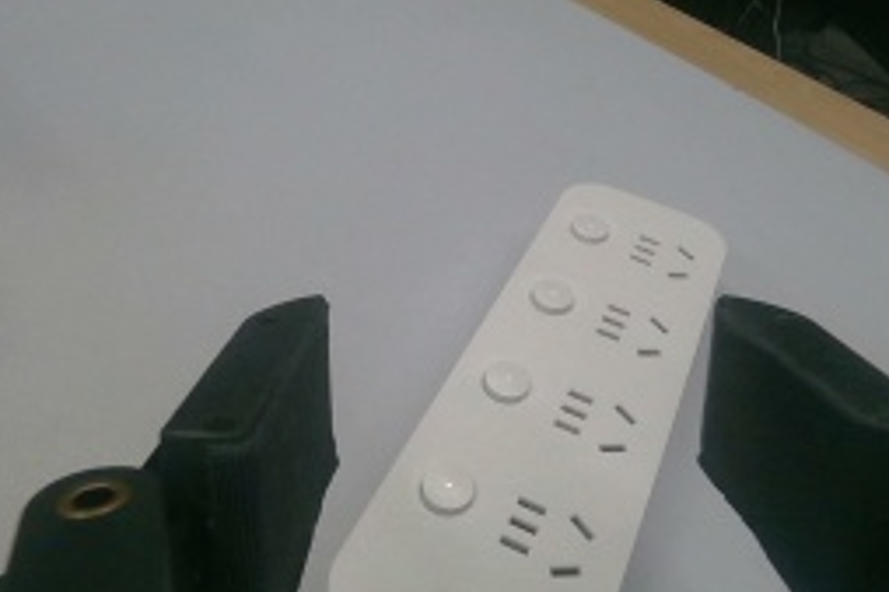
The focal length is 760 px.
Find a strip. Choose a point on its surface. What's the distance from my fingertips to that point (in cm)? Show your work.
Where the fingertips would meet: pixel (496, 348), depth ≈ 11.2 cm
Strip: pixel (554, 446), depth ≈ 22.1 cm
Forward = object depth − fingertip depth = 22.1 − 11.2 = 10.9 cm
Right of the fingertips ≈ 2.5 cm
Down from the fingertips ≈ 3.5 cm
Straight-line distance = √(forward² + right² + down²) = √(10.9² + 2.5² + 3.5²) = 11.7 cm
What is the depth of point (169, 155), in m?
0.35
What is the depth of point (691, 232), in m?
0.30
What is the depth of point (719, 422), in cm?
9.7
